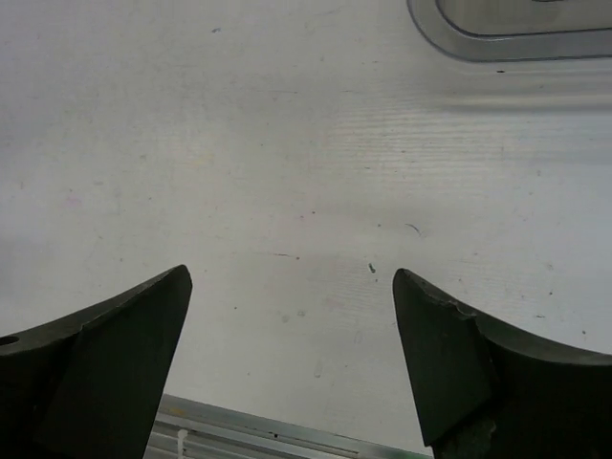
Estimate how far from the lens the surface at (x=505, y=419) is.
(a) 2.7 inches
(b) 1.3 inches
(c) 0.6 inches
a

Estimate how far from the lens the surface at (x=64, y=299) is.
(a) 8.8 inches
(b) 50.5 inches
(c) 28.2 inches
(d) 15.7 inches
d

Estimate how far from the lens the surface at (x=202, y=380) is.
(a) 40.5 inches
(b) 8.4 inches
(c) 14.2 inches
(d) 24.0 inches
c

